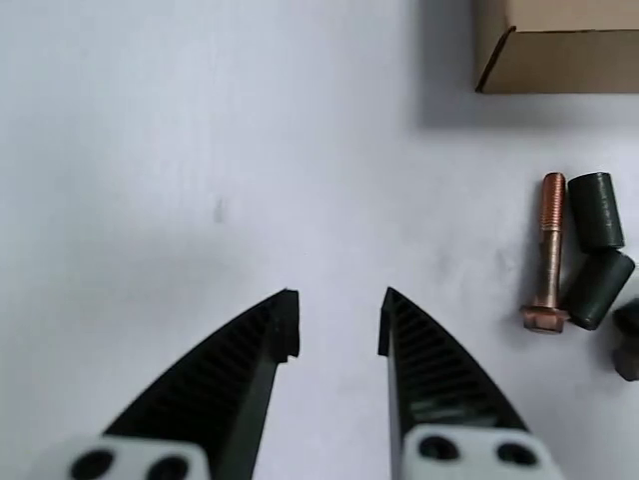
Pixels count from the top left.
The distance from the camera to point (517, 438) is 7.6 centimetres.
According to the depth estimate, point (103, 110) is 25.3 centimetres from the camera.
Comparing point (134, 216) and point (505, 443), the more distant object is point (134, 216).
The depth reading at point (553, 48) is 19.4 centimetres.
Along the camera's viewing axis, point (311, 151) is 23.6 centimetres out.
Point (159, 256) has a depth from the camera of 23.1 centimetres.
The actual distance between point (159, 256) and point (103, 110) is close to 9.3 centimetres.
